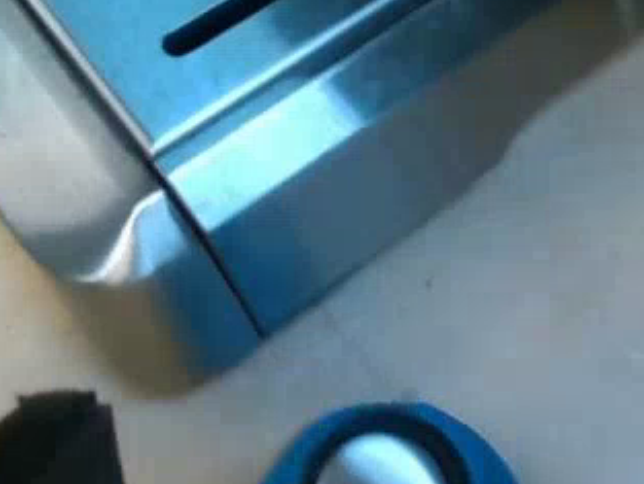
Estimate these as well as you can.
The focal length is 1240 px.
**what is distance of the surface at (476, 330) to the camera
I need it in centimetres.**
approximately 24.7 cm

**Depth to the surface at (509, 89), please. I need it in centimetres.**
approximately 22.5 cm

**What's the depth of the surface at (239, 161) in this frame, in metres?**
approximately 0.202 m

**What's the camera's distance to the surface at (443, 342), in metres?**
approximately 0.246 m

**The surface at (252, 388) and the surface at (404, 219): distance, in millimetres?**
approximately 45 mm

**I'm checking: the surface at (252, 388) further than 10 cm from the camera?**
yes

